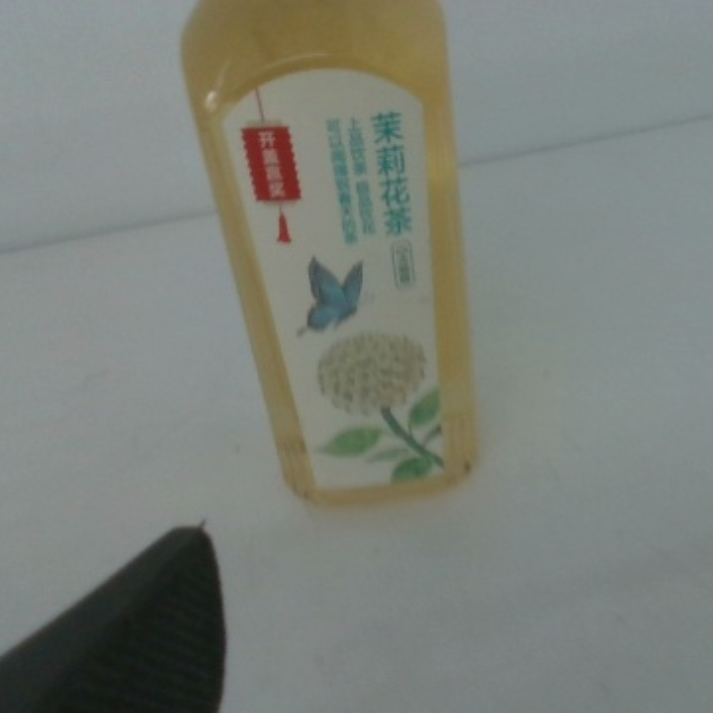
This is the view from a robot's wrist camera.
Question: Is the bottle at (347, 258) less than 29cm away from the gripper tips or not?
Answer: Yep.

